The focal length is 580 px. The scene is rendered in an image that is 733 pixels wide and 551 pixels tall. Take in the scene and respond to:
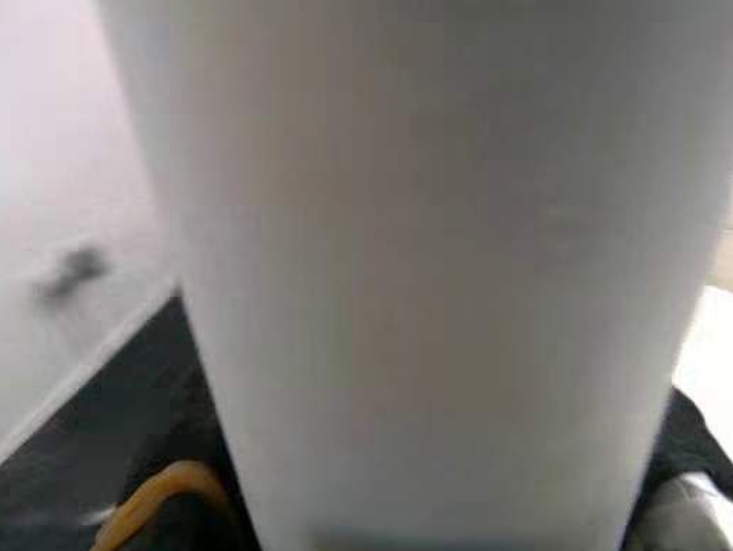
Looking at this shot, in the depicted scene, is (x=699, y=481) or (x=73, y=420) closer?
(x=699, y=481)

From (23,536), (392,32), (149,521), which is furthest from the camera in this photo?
(23,536)

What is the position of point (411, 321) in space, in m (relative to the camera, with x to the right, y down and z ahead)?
(0.004, 0.004, 0.049)

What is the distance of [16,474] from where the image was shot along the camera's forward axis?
0.257m

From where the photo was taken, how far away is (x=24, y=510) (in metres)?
0.241

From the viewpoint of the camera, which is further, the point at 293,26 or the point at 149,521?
the point at 149,521

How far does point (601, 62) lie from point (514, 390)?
0.029 meters

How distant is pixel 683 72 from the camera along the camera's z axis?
0.137ft

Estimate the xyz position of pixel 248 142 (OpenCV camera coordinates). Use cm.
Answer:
(-0.9, -1.0, 4.4)

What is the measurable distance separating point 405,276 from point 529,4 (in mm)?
22

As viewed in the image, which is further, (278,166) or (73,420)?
(73,420)

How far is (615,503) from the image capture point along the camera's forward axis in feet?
0.202

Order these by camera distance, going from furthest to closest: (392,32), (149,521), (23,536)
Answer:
(23,536) → (149,521) → (392,32)

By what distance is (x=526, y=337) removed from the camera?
50 millimetres

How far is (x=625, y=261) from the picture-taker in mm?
48

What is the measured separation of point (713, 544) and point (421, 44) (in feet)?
0.193

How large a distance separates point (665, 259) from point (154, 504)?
57 millimetres

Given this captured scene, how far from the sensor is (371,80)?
0.041 m

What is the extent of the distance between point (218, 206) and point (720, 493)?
6.0 centimetres

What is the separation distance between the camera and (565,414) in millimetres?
56

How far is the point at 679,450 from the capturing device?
65mm

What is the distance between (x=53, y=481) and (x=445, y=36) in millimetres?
278

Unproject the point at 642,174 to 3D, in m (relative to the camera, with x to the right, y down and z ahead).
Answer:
(0.021, -0.008, 0.045)
